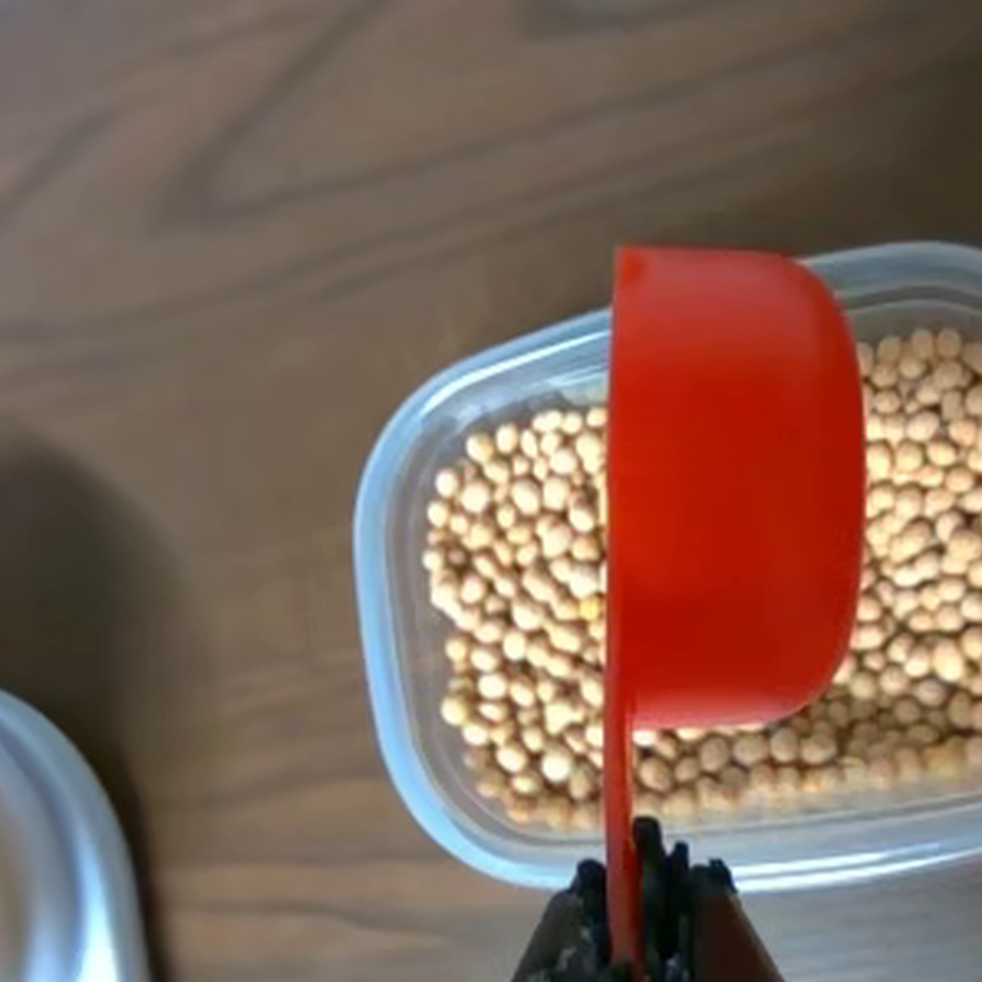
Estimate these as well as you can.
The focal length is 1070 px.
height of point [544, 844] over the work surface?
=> Its height is 6.8 cm.
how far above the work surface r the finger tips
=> I'd estimate 18.7 cm.
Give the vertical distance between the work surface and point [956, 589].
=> It's 5.5 cm up.
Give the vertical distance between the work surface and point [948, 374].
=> Its height is 5.8 cm.
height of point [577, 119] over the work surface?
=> Its height is 0.0 cm.
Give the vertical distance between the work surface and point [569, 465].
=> Its height is 5.2 cm.
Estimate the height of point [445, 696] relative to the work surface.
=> Its height is 6.1 cm.
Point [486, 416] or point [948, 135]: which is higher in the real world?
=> Point [486, 416] is higher.
